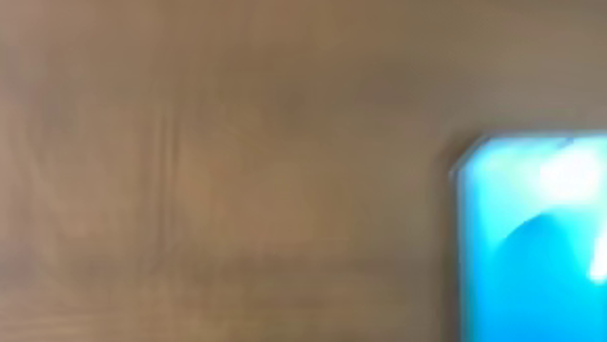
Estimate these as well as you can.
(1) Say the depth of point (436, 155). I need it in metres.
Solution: 0.235 metres.
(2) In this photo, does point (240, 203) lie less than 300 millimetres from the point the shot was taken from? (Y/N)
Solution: Y.
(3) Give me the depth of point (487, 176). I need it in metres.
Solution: 0.233 metres.
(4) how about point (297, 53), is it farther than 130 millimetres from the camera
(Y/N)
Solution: Y.
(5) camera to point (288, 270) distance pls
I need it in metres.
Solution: 0.220 metres.
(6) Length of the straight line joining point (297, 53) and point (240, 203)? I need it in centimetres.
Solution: 5.1 centimetres.
